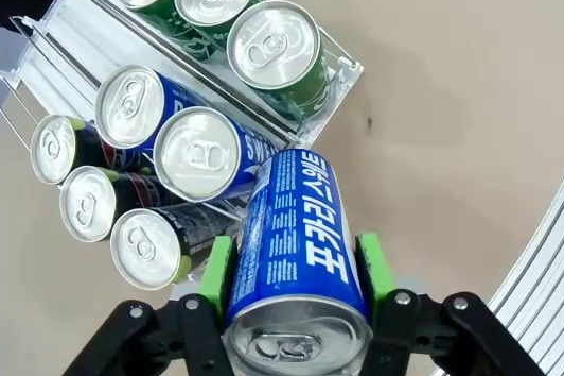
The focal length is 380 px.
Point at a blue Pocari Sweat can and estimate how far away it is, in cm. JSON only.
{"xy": [298, 312], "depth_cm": 10.3}
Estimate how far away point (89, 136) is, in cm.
25.1
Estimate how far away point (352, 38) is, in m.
0.342
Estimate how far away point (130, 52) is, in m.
0.372
